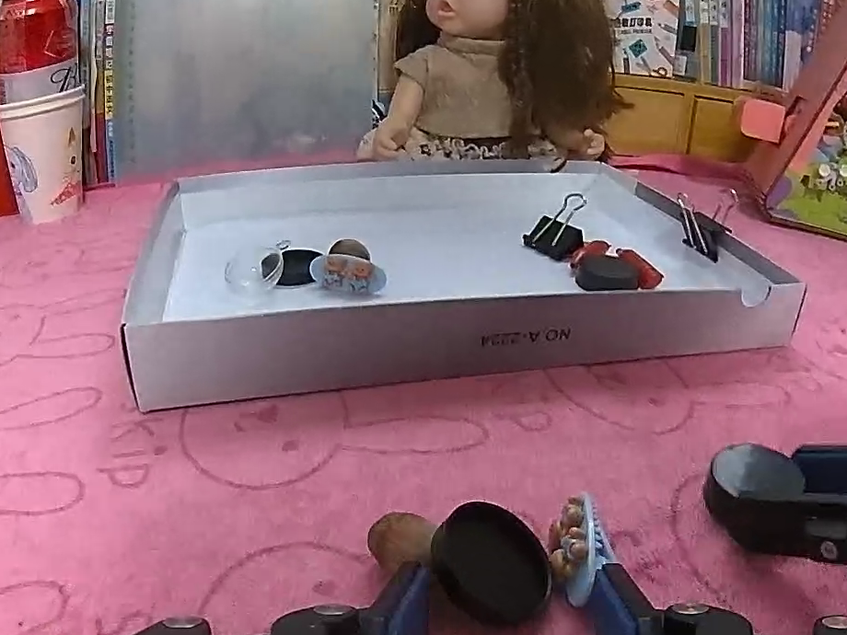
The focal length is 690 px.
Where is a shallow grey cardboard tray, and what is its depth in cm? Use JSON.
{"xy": [465, 349], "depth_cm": 26.3}
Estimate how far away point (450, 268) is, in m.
0.367
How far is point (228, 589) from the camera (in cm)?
17.1
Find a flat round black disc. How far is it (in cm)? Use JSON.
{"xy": [493, 576], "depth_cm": 16.5}
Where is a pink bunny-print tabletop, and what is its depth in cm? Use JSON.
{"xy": [14, 478], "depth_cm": 19.2}
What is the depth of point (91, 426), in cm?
22.2
